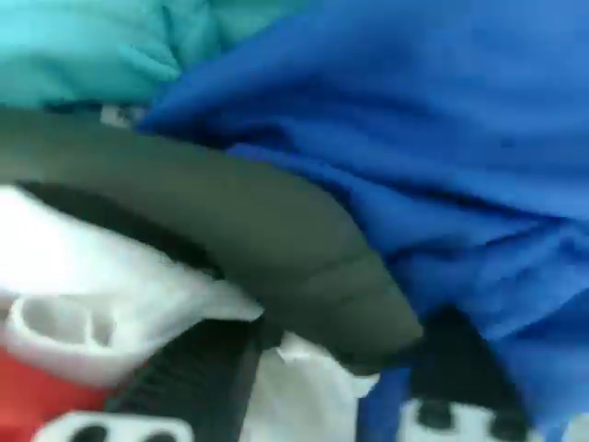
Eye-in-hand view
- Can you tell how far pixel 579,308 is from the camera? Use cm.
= 12.2
